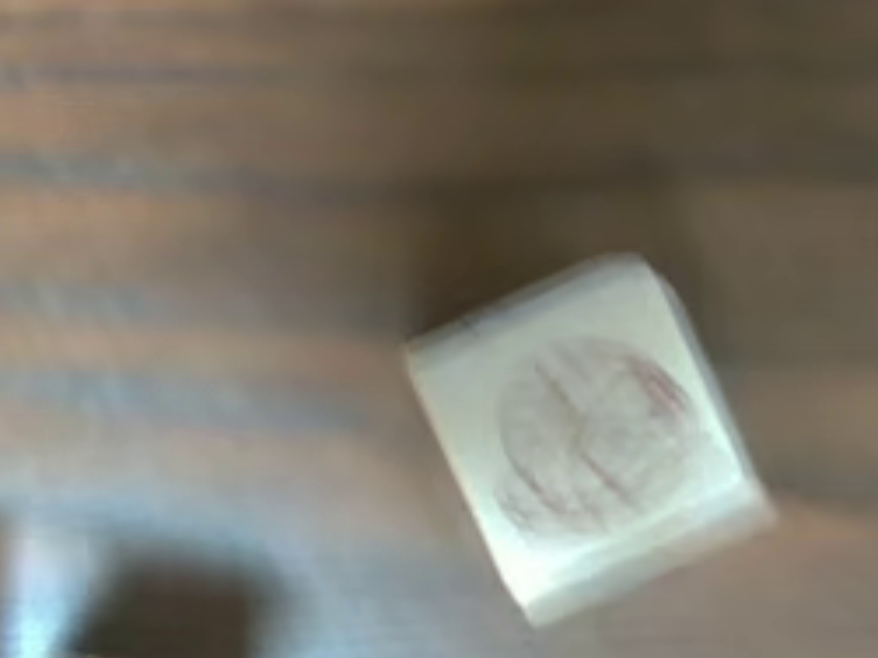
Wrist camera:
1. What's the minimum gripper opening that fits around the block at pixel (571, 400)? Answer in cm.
Approx. 3.1 cm.
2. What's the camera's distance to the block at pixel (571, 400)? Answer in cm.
Approx. 12.7 cm.
